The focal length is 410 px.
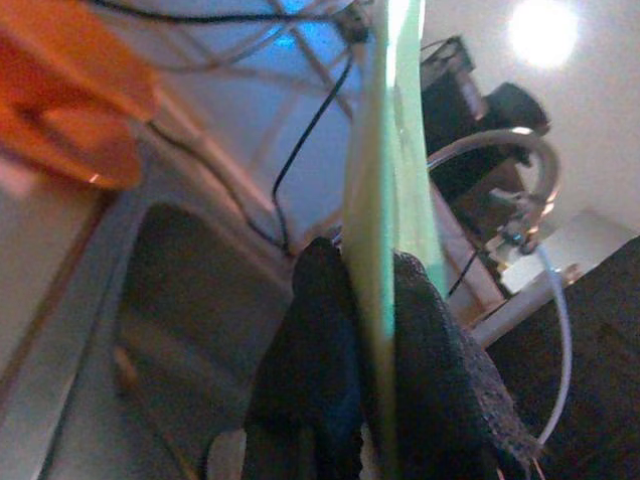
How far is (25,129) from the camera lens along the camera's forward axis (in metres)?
0.249

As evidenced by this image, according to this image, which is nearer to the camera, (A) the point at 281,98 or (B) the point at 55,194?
(B) the point at 55,194

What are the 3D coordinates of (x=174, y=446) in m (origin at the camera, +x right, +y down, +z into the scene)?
(-0.166, 0.235, 0.453)

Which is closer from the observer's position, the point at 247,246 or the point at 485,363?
the point at 485,363

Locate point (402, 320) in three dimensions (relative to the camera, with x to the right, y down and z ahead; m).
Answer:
(0.013, 0.013, 0.065)

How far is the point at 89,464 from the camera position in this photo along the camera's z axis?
15.0cm

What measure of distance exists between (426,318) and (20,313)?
0.177 m

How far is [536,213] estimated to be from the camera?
1.248ft

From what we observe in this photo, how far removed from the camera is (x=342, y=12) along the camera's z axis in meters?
0.466

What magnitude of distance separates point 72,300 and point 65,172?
0.101 meters

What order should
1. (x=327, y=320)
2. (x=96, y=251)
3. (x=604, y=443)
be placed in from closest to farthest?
(x=327, y=320) → (x=96, y=251) → (x=604, y=443)

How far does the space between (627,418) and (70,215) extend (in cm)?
63.3

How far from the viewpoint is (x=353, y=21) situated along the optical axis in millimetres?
477

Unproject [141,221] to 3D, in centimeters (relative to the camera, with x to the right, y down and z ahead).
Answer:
(-14.2, -1.4, 31.5)

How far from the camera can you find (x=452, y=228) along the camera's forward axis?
654mm

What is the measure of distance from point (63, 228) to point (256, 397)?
0.718 feet

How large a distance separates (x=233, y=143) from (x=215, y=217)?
12.2cm

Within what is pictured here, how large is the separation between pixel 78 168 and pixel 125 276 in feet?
0.267

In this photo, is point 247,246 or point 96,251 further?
point 247,246

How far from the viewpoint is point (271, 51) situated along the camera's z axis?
0.485 m

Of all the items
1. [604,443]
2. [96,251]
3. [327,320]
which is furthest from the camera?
[604,443]

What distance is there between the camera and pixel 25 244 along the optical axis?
0.196m

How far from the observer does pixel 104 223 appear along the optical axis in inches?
10.45
